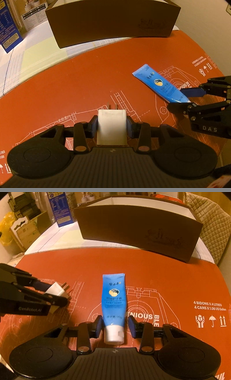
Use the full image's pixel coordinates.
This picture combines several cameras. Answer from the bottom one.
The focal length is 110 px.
The real width of the blue tube near 114,302 is roughly 1.3 in.
